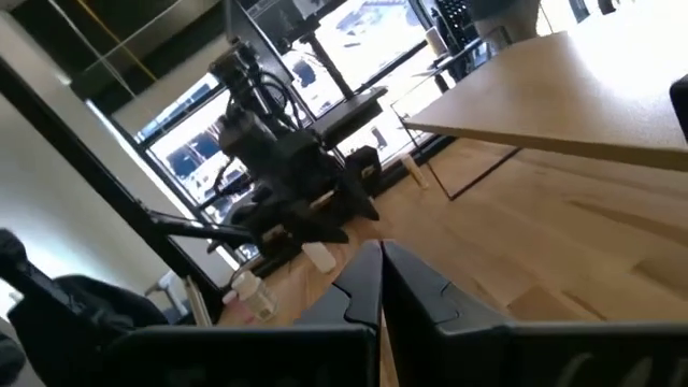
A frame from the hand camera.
The point at (152, 66) lies at roughly 112.1 inches from the camera.
Looking through the camera, the point at (166, 161) is about 123.9 inches away.
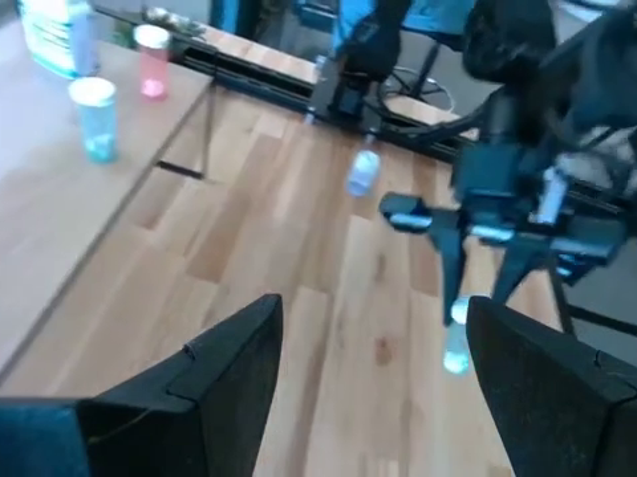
The point at (173, 293) lies at roughly 18.0 inches from the camera.
Looking through the camera, the point at (551, 44) is about 13.4 inches away.
